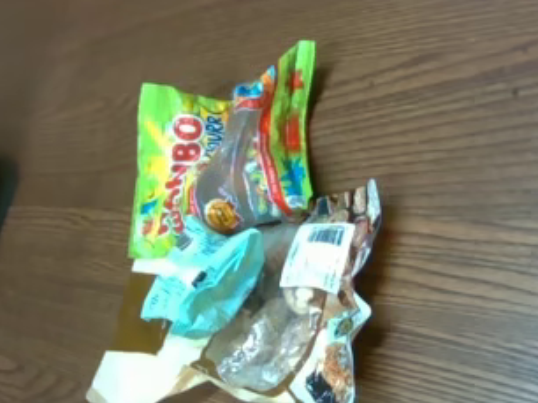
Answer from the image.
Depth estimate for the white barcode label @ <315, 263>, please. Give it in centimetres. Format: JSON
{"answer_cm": 35.4}

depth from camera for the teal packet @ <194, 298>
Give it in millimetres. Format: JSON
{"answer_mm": 314}

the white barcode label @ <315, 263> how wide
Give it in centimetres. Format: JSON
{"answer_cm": 3.7}

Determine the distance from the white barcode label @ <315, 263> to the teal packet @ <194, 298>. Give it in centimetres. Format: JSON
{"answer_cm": 8.1}

